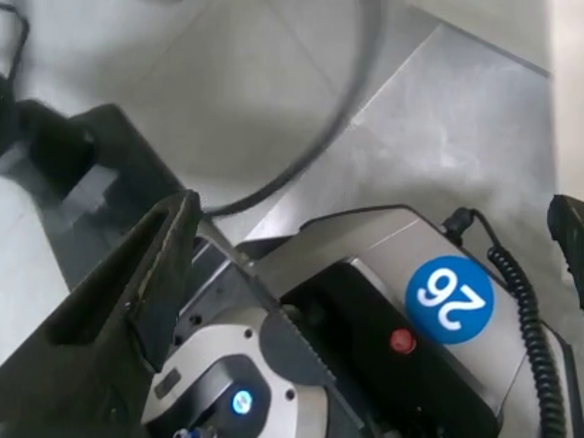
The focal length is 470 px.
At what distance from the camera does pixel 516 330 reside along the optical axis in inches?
20.16

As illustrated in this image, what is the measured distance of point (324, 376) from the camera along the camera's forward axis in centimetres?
48.1

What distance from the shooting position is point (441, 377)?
1.714ft

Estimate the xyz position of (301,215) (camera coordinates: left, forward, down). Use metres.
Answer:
(-0.024, 0.976, -0.007)

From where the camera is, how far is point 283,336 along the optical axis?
0.484 meters

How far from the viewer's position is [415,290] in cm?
57.2

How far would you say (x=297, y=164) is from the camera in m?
1.006

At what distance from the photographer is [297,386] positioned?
0.471 meters

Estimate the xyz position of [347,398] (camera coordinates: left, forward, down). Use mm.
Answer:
(-60, 487, 190)

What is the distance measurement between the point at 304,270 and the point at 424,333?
0.182 metres

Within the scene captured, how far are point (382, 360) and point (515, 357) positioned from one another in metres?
0.152

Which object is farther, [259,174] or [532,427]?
[259,174]

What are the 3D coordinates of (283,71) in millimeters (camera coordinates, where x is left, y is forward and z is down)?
(13, 864, -271)

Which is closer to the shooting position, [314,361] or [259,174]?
[314,361]

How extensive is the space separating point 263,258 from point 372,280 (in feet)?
0.558

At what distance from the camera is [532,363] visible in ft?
1.615

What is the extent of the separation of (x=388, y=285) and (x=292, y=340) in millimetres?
169

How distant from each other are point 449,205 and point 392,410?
427mm

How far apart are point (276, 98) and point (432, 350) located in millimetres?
559

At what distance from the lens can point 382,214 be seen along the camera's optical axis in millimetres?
626
